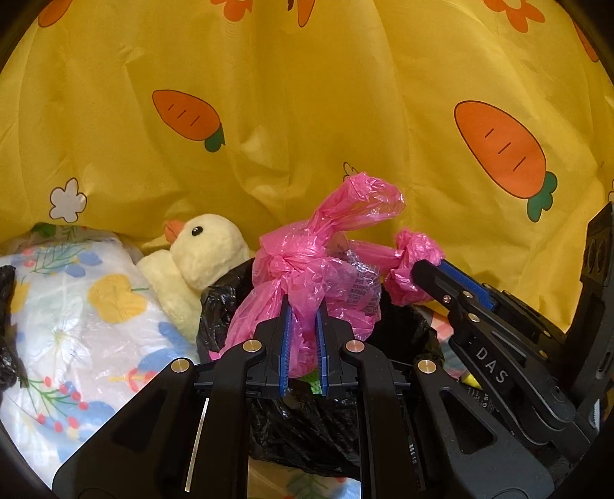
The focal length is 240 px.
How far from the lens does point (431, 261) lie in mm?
149

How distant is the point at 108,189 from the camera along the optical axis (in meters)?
0.248

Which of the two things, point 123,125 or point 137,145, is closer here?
point 123,125

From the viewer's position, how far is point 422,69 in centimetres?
17.5

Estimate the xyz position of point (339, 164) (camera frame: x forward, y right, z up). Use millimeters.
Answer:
(329, 52, 118)

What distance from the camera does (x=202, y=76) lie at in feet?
0.817

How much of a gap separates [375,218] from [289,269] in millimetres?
51

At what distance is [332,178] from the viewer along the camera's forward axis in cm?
35.5

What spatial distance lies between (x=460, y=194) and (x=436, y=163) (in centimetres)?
4.8

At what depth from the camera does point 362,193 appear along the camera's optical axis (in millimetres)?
109

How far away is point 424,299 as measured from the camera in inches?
6.04

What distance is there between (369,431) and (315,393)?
0.098 m

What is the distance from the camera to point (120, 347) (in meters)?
0.168

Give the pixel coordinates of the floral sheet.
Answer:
(77, 307)

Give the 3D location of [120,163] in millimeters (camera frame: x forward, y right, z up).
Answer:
(263, -284, 126)

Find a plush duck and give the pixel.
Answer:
[200,261]

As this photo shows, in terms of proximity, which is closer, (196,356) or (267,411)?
(267,411)

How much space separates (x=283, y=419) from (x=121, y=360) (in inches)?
6.75

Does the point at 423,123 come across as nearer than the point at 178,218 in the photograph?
Yes

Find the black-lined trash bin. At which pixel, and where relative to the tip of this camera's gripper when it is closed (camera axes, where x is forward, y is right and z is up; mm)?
(307, 422), offset (-12, 3, -80)
